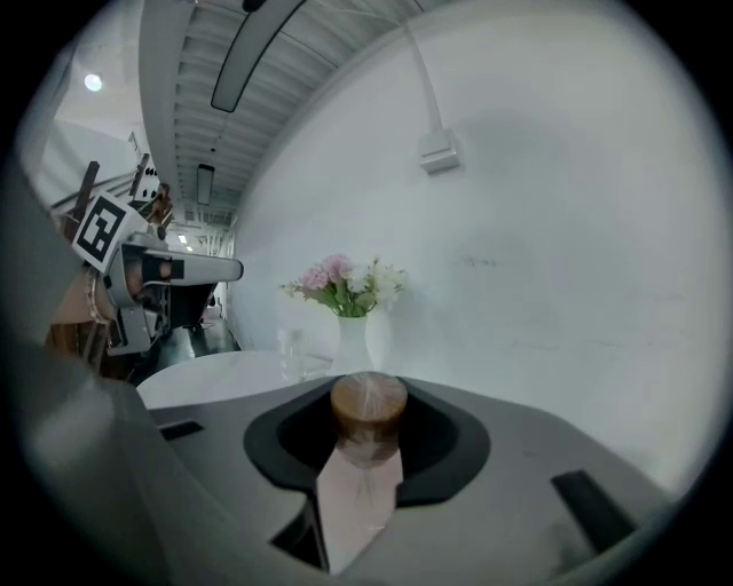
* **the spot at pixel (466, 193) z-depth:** 31.4 cm
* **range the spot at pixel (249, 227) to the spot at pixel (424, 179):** 204.0 cm
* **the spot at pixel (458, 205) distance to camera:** 32.8 cm
